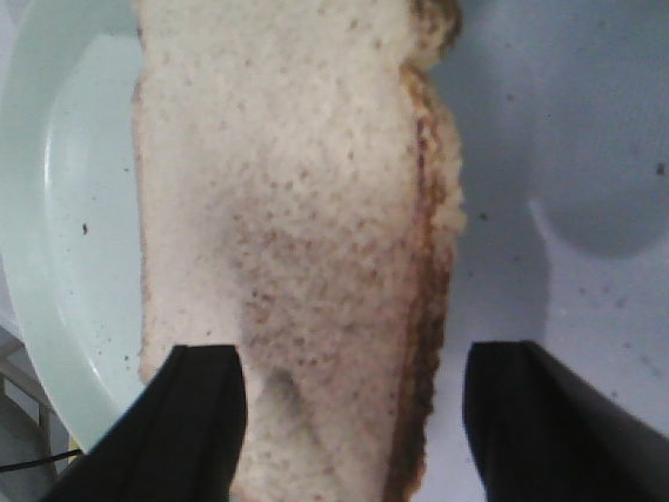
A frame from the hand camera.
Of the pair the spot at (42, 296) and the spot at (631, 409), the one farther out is the spot at (42, 296).
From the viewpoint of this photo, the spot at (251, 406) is 14.4 cm away.
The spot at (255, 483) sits 14.3 cm from the camera.
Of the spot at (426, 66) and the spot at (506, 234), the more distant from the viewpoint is the spot at (506, 234).
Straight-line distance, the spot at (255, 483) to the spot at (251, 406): 1.8 cm.
